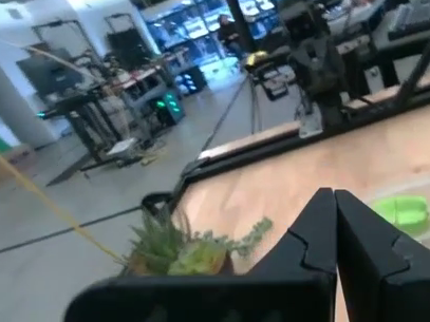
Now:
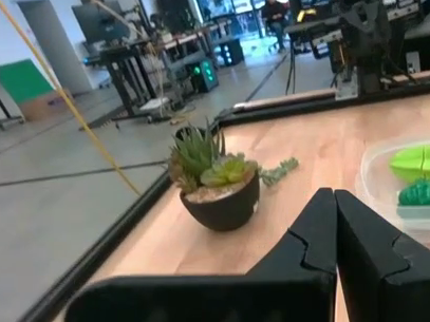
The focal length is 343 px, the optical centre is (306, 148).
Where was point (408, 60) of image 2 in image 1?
[368, 79]
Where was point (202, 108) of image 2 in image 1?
[172, 142]
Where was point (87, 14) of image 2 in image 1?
[34, 66]
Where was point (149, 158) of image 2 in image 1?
[125, 206]
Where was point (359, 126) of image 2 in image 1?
[329, 164]
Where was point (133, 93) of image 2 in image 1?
[98, 138]
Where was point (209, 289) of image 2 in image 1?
on the gripper
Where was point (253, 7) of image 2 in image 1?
[208, 30]
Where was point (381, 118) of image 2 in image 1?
[349, 153]
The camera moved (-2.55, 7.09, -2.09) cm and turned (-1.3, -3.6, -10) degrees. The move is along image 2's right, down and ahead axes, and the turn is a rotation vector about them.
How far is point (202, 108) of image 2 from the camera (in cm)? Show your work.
Same point in image 1: (172, 142)
Lens distortion: small
With the camera's turn undone = (172, 142) rotated by (1.3, 3.6, 10) degrees = (200, 114)
Disparity in y = 114 - 108 = 6 px, too small to triangulate
Depth by eye ~ 444.9 cm
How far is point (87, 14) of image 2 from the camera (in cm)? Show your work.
Same point in image 1: (34, 66)
Lens distortion: small
With the camera's turn undone = (34, 66) rotated by (1.3, 3.6, 10) degrees = (84, 19)
Disparity in y = 19 - 14 = 5 px, too small to triangulate
Depth by eye ~ 382.5 cm
